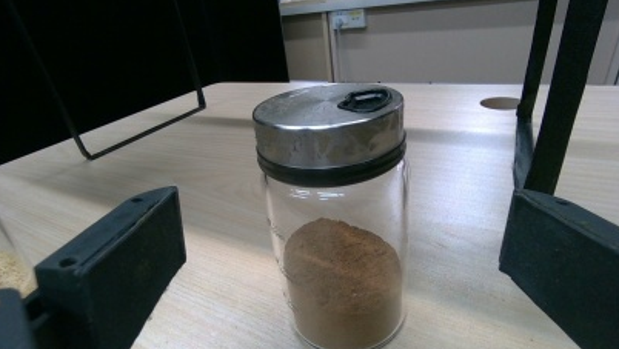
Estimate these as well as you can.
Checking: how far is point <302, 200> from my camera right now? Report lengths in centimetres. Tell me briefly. The depth of point <302, 200> is 11.5 cm.
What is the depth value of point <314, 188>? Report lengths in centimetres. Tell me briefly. The camera is separated from point <314, 188> by 11.0 cm.
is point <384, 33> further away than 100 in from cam no
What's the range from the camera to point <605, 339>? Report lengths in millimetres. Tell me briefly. The z-distance from the camera to point <605, 339> is 54 mm.
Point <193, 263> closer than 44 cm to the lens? yes
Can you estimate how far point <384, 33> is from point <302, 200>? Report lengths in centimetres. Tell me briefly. Point <384, 33> lies at a distance from point <302, 200> of about 167.6 cm.
